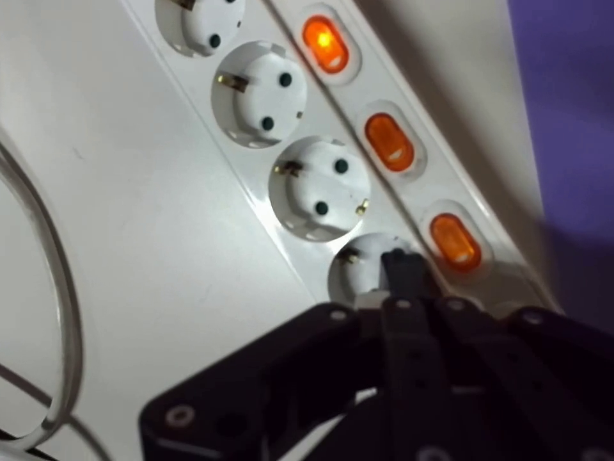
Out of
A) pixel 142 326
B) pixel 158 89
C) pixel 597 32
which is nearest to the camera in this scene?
pixel 597 32

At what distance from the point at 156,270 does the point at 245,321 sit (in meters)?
0.057

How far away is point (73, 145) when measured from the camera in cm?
25.9

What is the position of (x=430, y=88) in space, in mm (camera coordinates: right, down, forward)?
(51, -59, 193)

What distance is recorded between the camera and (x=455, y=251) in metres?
0.166

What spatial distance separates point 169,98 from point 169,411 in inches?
7.21

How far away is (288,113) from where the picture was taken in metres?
0.188

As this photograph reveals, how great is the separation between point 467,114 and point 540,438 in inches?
5.61

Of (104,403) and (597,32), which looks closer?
(597,32)

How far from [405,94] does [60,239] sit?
0.212 meters

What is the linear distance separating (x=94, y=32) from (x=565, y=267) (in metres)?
0.248

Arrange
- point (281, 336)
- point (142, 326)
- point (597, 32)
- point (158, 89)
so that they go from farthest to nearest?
point (142, 326)
point (158, 89)
point (597, 32)
point (281, 336)

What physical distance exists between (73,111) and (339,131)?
16.4cm

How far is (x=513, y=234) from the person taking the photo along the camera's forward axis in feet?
0.622

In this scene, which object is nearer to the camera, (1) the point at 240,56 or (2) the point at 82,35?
(1) the point at 240,56

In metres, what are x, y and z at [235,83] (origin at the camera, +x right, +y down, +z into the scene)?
(-0.029, -0.059, 0.190)

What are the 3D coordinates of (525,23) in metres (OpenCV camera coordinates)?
(0.083, -0.079, 0.177)

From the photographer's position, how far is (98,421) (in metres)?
0.283

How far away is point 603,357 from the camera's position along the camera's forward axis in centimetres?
10.3

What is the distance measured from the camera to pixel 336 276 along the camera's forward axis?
0.614ft

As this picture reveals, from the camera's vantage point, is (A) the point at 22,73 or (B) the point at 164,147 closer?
(B) the point at 164,147

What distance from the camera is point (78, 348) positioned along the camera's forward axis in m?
0.277

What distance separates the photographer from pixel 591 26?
0.170m
